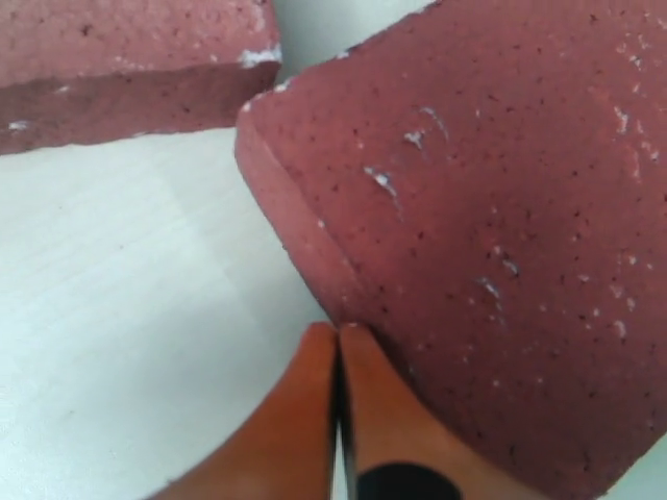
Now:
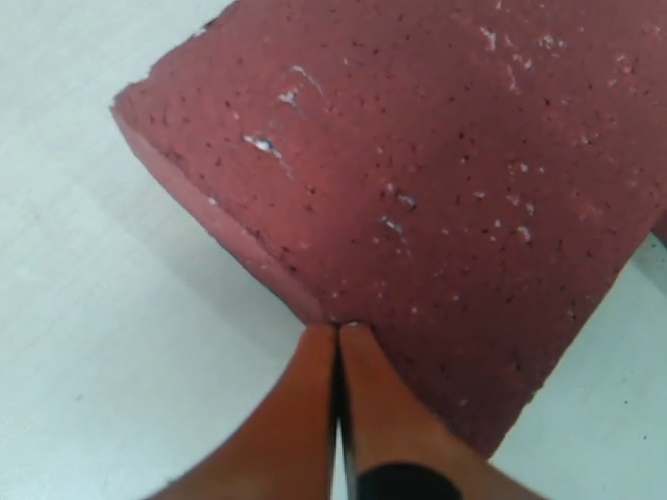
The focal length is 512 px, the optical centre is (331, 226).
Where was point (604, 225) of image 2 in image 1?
out of view
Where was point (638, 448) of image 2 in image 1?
out of view
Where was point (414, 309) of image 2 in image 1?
moved
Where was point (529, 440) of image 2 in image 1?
out of view
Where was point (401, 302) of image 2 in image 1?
moved
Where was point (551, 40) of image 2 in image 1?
out of view
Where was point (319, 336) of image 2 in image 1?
on the gripper
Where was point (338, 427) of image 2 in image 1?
on the gripper
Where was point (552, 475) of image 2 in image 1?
out of view
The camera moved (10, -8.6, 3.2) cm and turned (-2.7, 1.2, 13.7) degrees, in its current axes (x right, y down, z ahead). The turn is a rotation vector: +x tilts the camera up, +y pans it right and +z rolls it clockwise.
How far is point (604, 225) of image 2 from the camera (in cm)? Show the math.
In image 1: out of view, so can't triangulate
Depth ≈ 12.7 cm
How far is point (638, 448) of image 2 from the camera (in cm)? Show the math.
In image 1: out of view, so can't triangulate
Depth ≈ 18.2 cm
